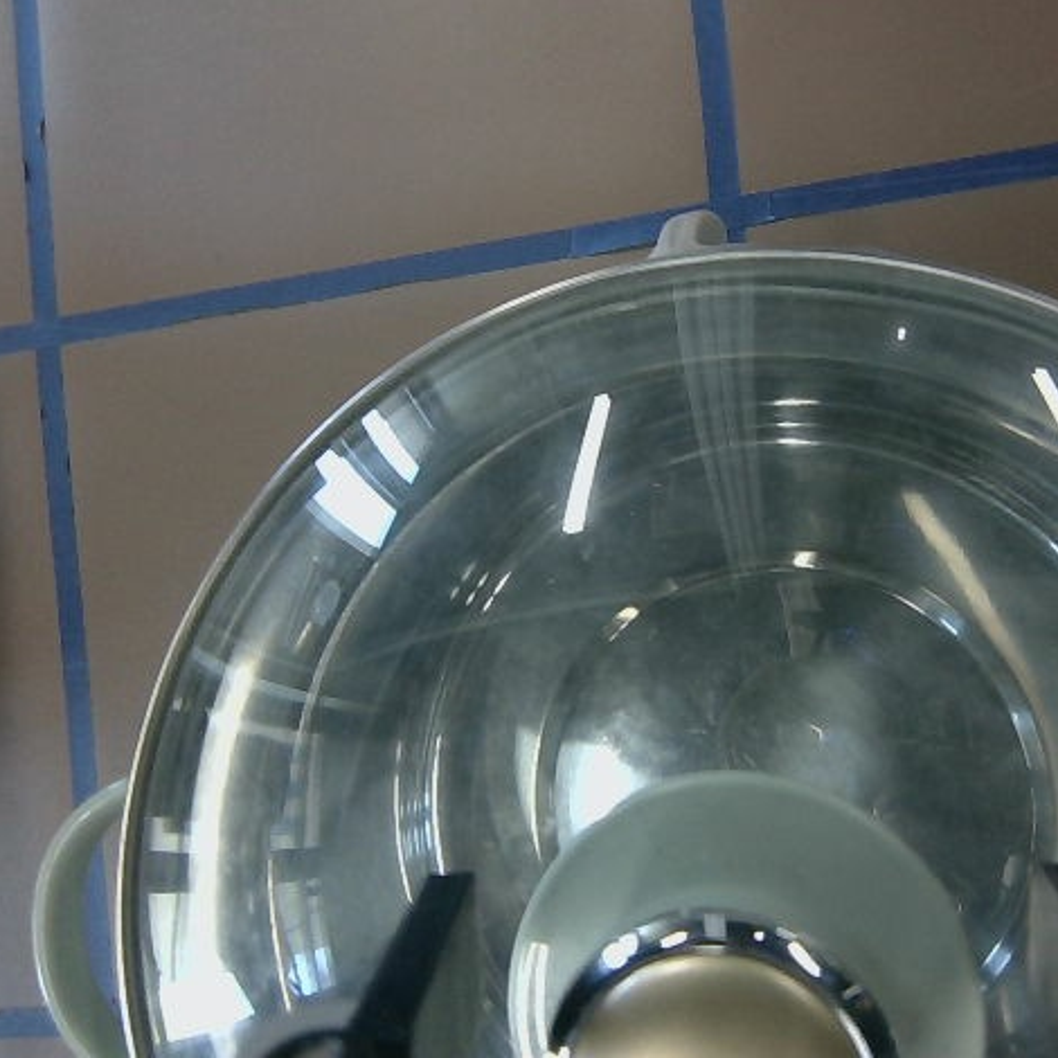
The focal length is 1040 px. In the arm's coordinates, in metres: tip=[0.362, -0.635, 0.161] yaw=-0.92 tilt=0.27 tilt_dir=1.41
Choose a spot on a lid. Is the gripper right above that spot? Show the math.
Lid: at (773, 527)
Spot straight below the gripper: (750, 901)
Gap right in the picture: about -0.005 m (measured parallel to the ground, though from here the point appears right of the landing spot)
Gap up in the picture: about 0.066 m
Picture right, in the arm's axes = (cos(yaw), sin(yaw)) = (cos(-0.92), sin(-0.92)) = (0.606, -0.796)
Picture up, in the arm's axes = (-sin(yaw), cos(yaw)) = (0.796, 0.606)
Move = gap right * picture right + gap up * picture up = -0.005 * (0.606, -0.796) + 0.066 * (0.796, 0.606) = (0.050, 0.044) m
Goal = tip + move = (0.362, -0.635) + (0.050, 0.044) = (0.412, -0.591) m
Distance to move = sqrt(0.050^2 + 0.044^2) = 0.067 m
Lined up (within 0.02 m)? 0.067 >= 0.02, so no
